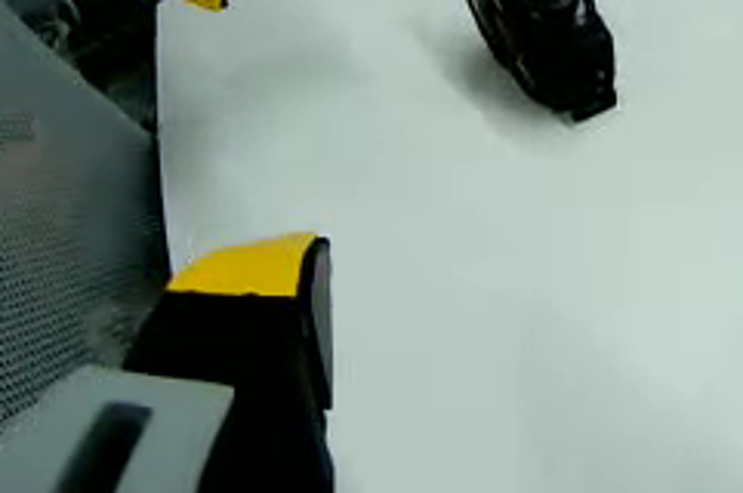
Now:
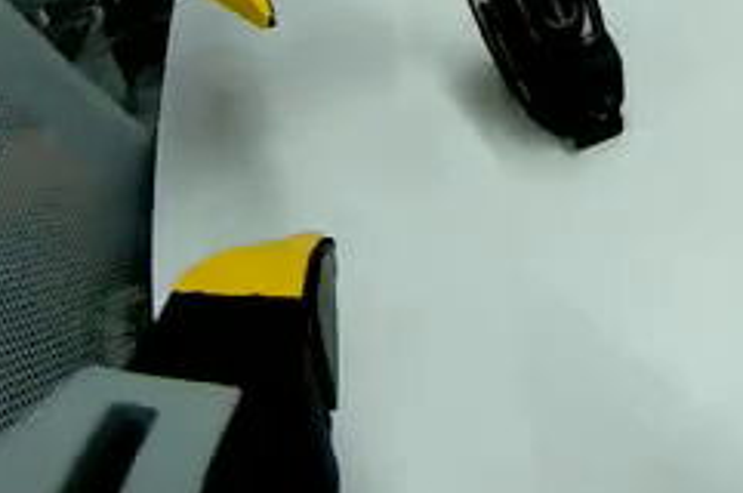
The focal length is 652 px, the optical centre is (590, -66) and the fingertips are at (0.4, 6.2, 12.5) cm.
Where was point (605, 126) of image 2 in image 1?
[600, 99]
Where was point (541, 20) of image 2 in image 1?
[541, 2]
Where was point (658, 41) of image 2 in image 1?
[638, 31]
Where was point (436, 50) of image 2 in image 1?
[431, 39]
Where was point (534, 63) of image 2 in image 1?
[534, 43]
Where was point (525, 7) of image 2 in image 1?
out of view
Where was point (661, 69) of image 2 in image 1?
[644, 58]
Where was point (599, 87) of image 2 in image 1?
[593, 64]
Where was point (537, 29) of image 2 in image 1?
[539, 10]
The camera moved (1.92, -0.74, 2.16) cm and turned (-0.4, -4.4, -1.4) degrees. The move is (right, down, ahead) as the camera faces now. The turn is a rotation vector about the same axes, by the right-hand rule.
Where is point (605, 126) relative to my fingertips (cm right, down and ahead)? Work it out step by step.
Same point in image 1: (600, 99)
Lens distortion: small
Without the rotation = (600, 99) rotated by (0.4, 4.4, 1.4) degrees = (646, 96)
Shift in x = 646 - 605 = 41 px
Pixels from centre = 646 - 590 = 56 px
Depth = (focal length × move right - pixels from centre × move ahead) / shift = (652 × 1.92 - 56 × 2.16) / 41 = (1251.84 - 120.96) / 41 = 1130.88 / 41 = 27.6 cm
Right of the camera ≈ 0.6 cm
Down from the camera ≈ 8.4 cm
From the fingertips = (right, down, depth) - fingertips = (0.6, 8.4, 27.6) - (0.4, 6.2, 12.5) = (0.2, 2.2, 15.1) cm
Between the fingers? no
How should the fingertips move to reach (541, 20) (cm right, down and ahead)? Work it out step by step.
Same point in image 1: (541, 2)
Lens distortion: small
Without the rotation = (541, 2) rotated by (0.4, 4.4, 1.4) degrees = (590, -3)
Shift in x = 590 - 541 = 49 px
Pixels from centre = 590 - 590 = 0 px
Depth = (focal length × move right - pixels from centre × move ahead) / shift = (652 × 1.92 - 0 × 2.16) / 49 = (1251.84 - 0) / 49 = 1251.84 / 49 = 25.5 cm
Right of the camera = (x - centre x) × depth / focal length = (541 - 590) × 25.5 / 652 = -1.9 cm
Down from the camera = (y - centre y) × depth / focal length = (20 - (-66)) × 25.5 / 652 = 3.4 cm
From the fingertips = (right, down, depth) - fingertips = (-1.9, 3.4, 25.5) - (0.4, 6.2, 12.5) = (-2.3, -2.8, 13.0) cm
Between the fingers? no
